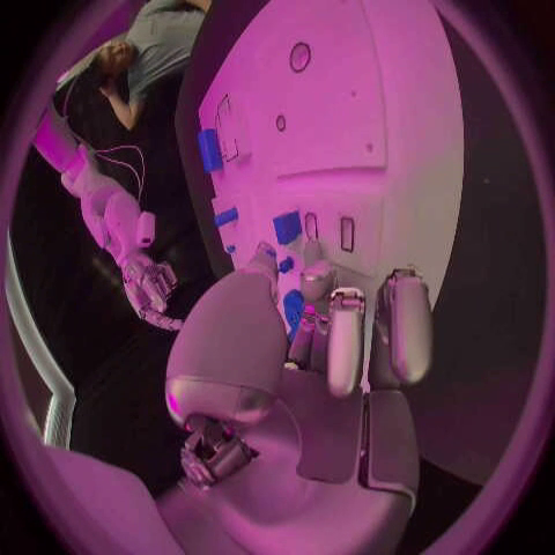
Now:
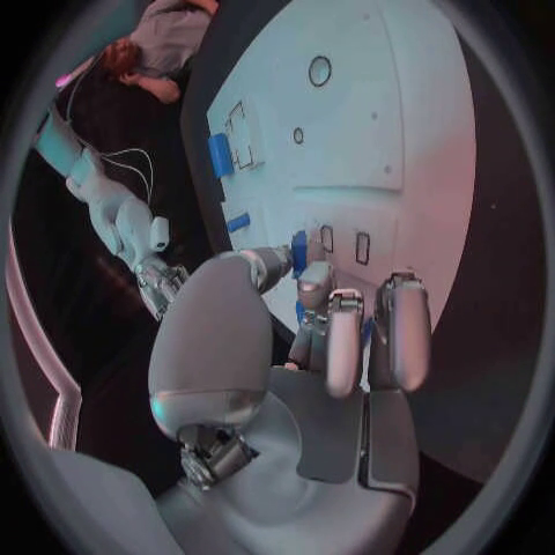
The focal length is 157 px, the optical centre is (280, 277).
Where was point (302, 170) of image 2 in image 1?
[285, 158]
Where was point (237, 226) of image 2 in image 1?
[225, 221]
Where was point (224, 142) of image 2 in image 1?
[214, 137]
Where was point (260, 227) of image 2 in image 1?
[248, 221]
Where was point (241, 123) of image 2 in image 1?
[227, 115]
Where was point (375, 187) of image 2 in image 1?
[357, 168]
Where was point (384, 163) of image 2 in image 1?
[365, 141]
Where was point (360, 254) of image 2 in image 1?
[344, 241]
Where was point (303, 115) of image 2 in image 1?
[285, 102]
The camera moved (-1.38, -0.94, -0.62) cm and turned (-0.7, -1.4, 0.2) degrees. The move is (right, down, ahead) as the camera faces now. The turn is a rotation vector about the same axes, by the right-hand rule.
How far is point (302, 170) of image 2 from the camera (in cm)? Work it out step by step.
In image 1: (285, 158)
Lens distortion: too large to triangulate
Depth by eye ≈ 13.7 cm
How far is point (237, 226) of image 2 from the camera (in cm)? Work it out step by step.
In image 1: (225, 221)
Lens distortion: too large to triangulate
Depth by eye ≈ 23.2 cm
